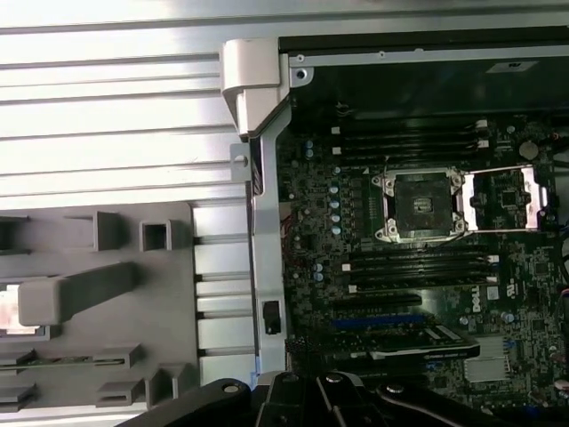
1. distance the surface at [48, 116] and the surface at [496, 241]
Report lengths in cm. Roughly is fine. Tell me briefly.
The surface at [48, 116] and the surface at [496, 241] sit about 49 centimetres from each other.
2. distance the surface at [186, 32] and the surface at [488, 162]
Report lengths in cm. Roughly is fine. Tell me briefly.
The surface at [186, 32] and the surface at [488, 162] sit about 35 centimetres from each other.
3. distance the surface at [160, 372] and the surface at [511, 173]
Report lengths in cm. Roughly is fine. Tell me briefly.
The surface at [160, 372] and the surface at [511, 173] sit about 41 centimetres from each other.
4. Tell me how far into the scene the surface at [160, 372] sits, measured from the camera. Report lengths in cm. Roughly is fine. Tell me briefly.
The estimated depth of the surface at [160, 372] from the camera is 35 centimetres.
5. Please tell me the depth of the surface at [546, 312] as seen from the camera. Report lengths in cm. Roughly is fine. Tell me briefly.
Measured from the camera, the surface at [546, 312] is 36 centimetres away.
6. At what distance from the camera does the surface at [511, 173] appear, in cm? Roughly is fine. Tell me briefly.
The surface at [511, 173] lies at roughly 36 centimetres from the camera.
